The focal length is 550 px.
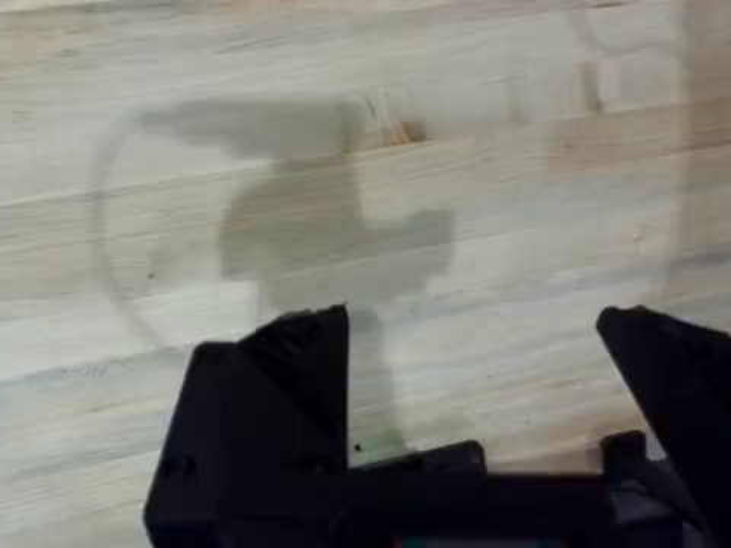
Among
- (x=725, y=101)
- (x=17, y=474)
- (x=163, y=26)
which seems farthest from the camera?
(x=725, y=101)

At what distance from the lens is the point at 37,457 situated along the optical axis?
0.467 m

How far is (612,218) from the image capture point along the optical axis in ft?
1.731

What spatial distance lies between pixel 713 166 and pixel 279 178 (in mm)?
409

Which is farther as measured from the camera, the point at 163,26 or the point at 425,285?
the point at 425,285

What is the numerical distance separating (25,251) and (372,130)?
0.980 ft

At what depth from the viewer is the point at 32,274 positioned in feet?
1.444

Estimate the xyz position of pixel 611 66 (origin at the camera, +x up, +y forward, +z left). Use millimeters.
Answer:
(184, 500, -217)

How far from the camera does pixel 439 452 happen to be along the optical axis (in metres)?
0.532

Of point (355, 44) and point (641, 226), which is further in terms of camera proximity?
point (641, 226)

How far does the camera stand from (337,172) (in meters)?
0.471

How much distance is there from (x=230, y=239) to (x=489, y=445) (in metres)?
0.318

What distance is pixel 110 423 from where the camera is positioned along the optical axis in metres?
0.474

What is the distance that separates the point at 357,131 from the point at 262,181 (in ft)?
0.295

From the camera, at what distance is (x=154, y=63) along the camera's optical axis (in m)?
0.430

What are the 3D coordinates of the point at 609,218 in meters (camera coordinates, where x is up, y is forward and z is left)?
(0.052, 0.527, -0.228)

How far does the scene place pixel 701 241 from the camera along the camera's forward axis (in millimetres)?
550

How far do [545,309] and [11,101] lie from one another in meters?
0.485

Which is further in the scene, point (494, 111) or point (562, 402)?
point (562, 402)

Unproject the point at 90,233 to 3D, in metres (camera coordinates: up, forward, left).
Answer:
(0.033, 0.443, 0.222)

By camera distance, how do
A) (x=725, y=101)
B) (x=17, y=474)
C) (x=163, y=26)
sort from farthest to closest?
(x=725, y=101) → (x=17, y=474) → (x=163, y=26)

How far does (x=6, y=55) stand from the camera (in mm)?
409

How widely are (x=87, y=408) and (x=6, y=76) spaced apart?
0.272 meters
